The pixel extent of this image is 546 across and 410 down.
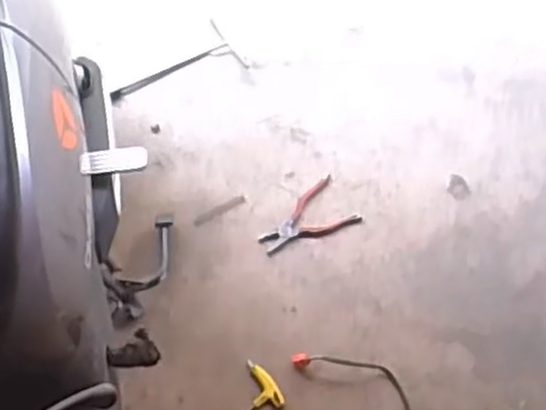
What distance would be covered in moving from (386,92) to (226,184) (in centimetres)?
39.4

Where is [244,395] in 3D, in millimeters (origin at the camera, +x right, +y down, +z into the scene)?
(-54, 355, 1361)

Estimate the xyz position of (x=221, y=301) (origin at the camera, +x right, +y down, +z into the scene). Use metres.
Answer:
(-0.101, 0.189, 1.435)

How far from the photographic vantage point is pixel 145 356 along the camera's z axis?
3.598 ft

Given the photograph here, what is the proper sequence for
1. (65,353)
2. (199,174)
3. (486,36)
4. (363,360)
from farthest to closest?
1. (486,36)
2. (199,174)
3. (363,360)
4. (65,353)

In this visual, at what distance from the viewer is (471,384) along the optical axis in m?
1.366

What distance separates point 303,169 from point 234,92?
0.242m

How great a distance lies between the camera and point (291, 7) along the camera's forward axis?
6.007 ft

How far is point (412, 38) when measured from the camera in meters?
1.750

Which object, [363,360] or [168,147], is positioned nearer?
[363,360]

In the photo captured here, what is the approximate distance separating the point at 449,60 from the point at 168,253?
2.496 feet

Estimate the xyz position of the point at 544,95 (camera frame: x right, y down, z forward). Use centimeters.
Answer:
(57.8, -23.0, 164.2)

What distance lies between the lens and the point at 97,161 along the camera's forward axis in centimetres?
118.8

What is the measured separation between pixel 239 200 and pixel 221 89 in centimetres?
27.3

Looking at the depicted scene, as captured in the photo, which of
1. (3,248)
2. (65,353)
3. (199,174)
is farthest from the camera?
(199,174)

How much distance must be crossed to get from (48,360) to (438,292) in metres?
0.774

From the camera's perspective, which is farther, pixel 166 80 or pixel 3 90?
pixel 166 80

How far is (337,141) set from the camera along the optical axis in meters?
1.586

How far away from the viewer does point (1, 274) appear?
751 mm

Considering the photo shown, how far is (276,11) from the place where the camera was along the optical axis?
182.0 centimetres

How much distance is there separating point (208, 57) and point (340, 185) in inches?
16.74

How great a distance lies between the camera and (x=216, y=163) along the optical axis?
1.561 meters

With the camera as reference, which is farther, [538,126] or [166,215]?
[538,126]
